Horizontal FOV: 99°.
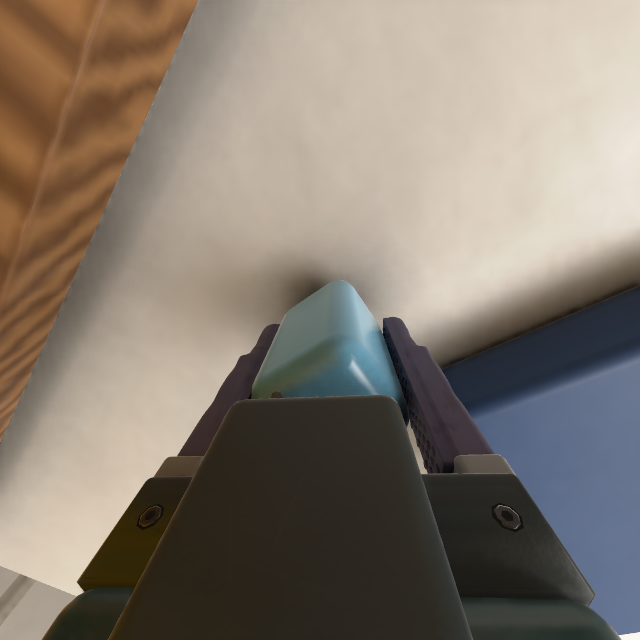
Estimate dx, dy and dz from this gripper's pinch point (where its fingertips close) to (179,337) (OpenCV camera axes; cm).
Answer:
(-11.4, 0.5, 3.6)

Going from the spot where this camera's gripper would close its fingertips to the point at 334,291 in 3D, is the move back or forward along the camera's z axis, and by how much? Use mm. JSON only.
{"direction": "back", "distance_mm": 29}

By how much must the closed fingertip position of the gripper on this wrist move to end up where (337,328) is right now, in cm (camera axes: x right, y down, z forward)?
(-0.2, -0.5, -7.1)

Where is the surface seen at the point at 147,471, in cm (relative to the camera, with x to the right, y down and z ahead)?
(-17.0, 14.9, 26.7)

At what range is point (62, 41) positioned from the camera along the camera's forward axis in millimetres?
80

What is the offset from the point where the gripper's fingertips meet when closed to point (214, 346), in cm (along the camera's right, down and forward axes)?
(-8.8, 1.2, 3.8)

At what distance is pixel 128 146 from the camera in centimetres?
11.7

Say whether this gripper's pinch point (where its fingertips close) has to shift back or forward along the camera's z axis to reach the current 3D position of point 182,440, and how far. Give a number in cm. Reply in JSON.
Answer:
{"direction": "forward", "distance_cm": 7.9}

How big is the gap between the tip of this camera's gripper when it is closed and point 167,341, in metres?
0.130

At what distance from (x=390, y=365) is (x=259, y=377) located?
0.184 feet

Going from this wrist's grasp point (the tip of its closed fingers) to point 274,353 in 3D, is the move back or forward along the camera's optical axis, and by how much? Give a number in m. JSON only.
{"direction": "back", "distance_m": 0.053}

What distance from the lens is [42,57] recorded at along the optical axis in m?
0.081

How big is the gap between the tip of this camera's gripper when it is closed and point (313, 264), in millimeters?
47

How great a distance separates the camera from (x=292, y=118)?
0.146 metres

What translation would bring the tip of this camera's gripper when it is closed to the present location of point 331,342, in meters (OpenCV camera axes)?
(-0.004, 0.000, -0.077)

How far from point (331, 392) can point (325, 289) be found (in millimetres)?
73

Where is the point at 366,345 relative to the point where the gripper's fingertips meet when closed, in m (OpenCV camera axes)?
(0.009, 0.001, -0.071)

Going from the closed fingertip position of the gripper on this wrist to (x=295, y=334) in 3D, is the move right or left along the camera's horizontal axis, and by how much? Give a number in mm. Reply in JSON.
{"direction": "left", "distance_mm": 19}

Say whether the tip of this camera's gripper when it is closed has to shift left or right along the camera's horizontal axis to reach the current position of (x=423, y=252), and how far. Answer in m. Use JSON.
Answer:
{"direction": "right", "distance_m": 0.057}

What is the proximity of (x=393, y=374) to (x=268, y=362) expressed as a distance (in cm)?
5.2
